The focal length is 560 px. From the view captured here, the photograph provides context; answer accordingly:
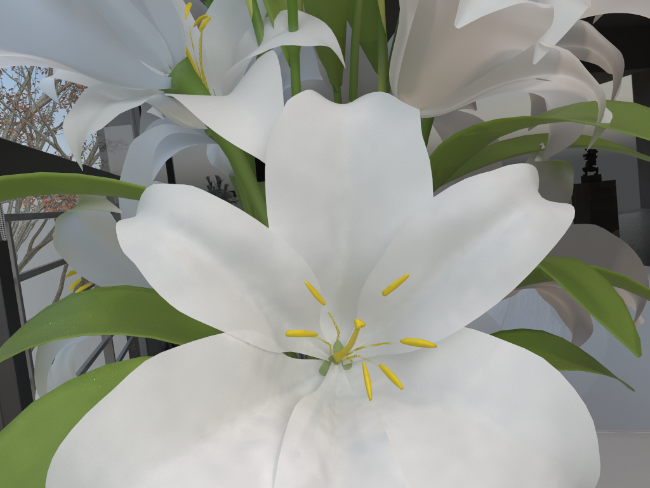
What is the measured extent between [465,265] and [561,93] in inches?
5.5

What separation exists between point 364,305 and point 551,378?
83 millimetres

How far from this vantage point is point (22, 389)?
0.97 meters

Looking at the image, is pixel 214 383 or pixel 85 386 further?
pixel 85 386

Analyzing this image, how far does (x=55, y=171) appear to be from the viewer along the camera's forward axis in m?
1.43

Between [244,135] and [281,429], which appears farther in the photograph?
[244,135]

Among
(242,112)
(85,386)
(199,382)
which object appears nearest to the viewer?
(199,382)

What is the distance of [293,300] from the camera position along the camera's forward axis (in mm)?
242

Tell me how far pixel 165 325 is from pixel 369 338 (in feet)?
0.38

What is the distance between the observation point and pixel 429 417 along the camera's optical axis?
22cm

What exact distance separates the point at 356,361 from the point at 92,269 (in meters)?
0.19

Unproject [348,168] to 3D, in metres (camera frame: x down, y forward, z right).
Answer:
(-0.03, 0.24, 0.01)

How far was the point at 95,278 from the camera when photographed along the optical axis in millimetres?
368

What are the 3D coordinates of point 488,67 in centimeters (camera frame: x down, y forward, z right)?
(-8, 26, 7)

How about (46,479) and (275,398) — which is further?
(275,398)

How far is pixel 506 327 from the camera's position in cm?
239

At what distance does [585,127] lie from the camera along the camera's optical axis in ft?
13.4

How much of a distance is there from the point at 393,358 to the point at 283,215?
9cm

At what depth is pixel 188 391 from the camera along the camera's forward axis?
0.20m

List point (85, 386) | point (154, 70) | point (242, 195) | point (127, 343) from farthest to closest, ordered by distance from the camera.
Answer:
point (127, 343) → point (242, 195) → point (154, 70) → point (85, 386)

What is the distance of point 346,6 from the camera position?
0.38 m

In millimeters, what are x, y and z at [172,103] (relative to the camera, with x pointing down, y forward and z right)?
(-75, 312, -84)

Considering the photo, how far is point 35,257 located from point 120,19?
5.63ft
